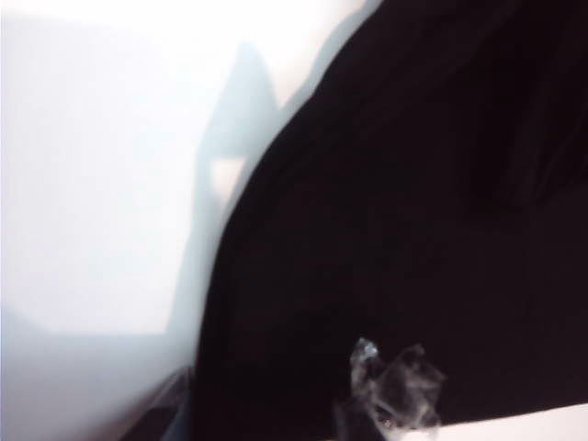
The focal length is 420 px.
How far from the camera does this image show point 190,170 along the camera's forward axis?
0.10 meters

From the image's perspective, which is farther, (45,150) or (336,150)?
(336,150)

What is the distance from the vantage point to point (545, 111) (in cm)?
14.0

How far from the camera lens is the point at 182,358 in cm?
10.1

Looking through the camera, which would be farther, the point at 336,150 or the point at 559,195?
the point at 559,195

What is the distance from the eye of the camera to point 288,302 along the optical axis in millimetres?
112

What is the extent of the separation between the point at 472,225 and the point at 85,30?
0.385 ft

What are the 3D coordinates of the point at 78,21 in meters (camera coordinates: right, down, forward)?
(-0.044, -0.039, 0.082)

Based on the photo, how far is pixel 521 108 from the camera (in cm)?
13.7

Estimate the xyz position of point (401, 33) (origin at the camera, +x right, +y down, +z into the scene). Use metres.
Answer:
(0.029, -0.054, 0.120)

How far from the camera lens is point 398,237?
4.89 inches

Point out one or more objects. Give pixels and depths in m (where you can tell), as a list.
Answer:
- shirt (413, 184): 0.126 m
- crumpled clear scrap (395, 390)

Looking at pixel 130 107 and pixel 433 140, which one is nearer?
pixel 130 107

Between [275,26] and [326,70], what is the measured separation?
0.02m

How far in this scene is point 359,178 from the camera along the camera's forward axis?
4.69 inches

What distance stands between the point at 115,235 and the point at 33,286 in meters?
0.02

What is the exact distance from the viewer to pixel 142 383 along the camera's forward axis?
0.318 feet

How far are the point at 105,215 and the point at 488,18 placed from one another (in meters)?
0.12
